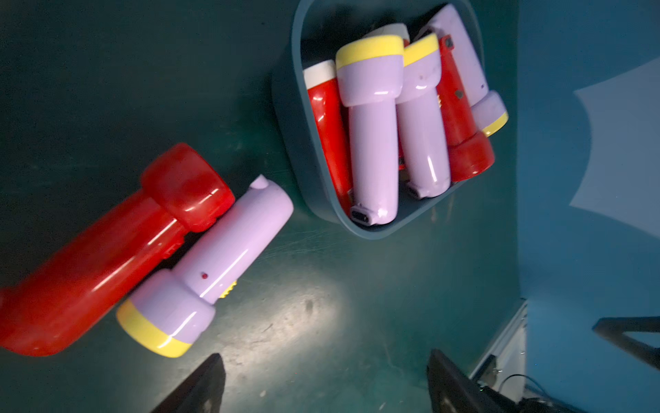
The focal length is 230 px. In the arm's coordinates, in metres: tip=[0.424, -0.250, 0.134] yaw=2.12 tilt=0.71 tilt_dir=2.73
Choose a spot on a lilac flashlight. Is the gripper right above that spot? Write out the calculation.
Lilac flashlight: at (166, 313)
Spot straight below the gripper: (245, 271)
Offset right in the picture ≈ -0.055 m
Offset up in the picture ≈ -0.005 m
Picture right, in the arm's axes = (cos(yaw), sin(yaw)) = (cos(2.12), sin(2.12)) = (-0.522, 0.853)
Picture up, in the arm's axes = (-sin(yaw), cos(yaw)) = (-0.853, -0.522)
Move = offset right × picture right + offset up × picture up = -0.055 × (-0.522, 0.853) + (-0.005) × (-0.853, -0.522) = (0.033, -0.044) m
Goal = tip + move = (0.424, -0.250) + (0.033, -0.044) = (0.457, -0.294) m
Distance to move = √(0.033² + (-0.044)²) = 0.055 m
Lined up (within 0.02 m)? 0.055 ≥ 0.02, so no
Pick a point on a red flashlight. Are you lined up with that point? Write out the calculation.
Red flashlight: at (67, 294)
Spot straight below the gripper: (245, 271)
Offset right in the picture ≈ -0.095 m
Offset up in the picture ≈ 0.013 m (measured parallel to the ground, though from here the point appears below the landing spot)
Picture right, in the arm's axes = (cos(yaw), sin(yaw)) = (cos(2.12), sin(2.12)) = (-0.522, 0.853)
Picture up, in the arm's axes = (-sin(yaw), cos(yaw)) = (-0.853, -0.522)
Move = offset right × picture right + offset up × picture up = -0.095 × (-0.522, 0.853) + 0.013 × (-0.853, -0.522) = (0.039, -0.088) m
Goal = tip + move = (0.424, -0.250) + (0.039, -0.088) = (0.463, -0.338) m
Distance to move = √(0.039² + (-0.088)²) = 0.096 m
Lined up (within 0.02 m)? 0.096 ≥ 0.02, so no
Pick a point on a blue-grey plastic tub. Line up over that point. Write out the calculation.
Blue-grey plastic tub: at (331, 23)
Spot straight below the gripper: (245, 271)
Offset right in the picture ≈ 0.065 m
Offset up in the picture ≈ 0.187 m
Picture right, in the arm's axes = (cos(yaw), sin(yaw)) = (cos(2.12), sin(2.12)) = (-0.522, 0.853)
Picture up, in the arm's axes = (-sin(yaw), cos(yaw)) = (-0.853, -0.522)
Move = offset right × picture right + offset up × picture up = 0.065 × (-0.522, 0.853) + 0.187 × (-0.853, -0.522) = (-0.193, -0.042) m
Goal = tip + move = (0.424, -0.250) + (-0.193, -0.042) = (0.231, -0.292) m
Distance to move = √((-0.193)² + (-0.042)²) = 0.198 m
Lined up already (within 0.02 m)? 0.198 ≥ 0.02, so no
